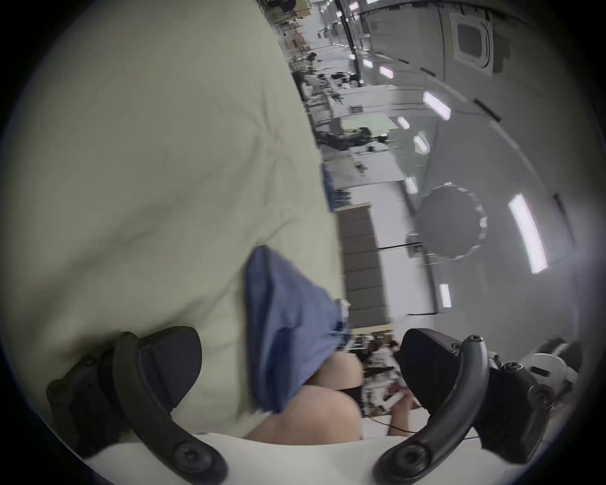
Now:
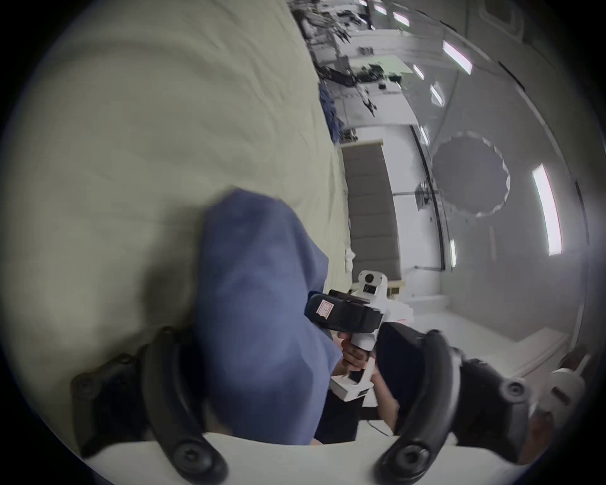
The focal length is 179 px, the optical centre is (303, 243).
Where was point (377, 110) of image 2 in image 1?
[367, 170]
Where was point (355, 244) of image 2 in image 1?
[350, 296]
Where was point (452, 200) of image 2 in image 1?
[433, 249]
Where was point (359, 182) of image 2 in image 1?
[352, 242]
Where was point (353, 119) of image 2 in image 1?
[346, 180]
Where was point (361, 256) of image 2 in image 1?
[354, 306]
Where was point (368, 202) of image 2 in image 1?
[359, 259]
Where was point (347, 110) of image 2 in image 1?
[340, 172]
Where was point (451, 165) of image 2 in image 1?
[431, 219]
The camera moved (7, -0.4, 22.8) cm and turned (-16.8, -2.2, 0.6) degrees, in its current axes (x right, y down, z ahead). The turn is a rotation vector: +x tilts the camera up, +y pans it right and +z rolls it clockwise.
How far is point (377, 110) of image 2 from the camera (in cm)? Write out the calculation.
In image 1: (367, 170)
Lens distortion: too large to triangulate
Estimated depth ~ 241.9 cm
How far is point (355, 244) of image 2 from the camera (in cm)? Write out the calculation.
In image 1: (350, 296)
Lens distortion: small
With the camera's turn undone = (350, 296) rotated by (16.8, 2.2, -0.6) degrees = (356, 242)
Shift in y = 242 - 244 = -2 px, too small to triangulate
Estimated depth ~ 122.8 cm
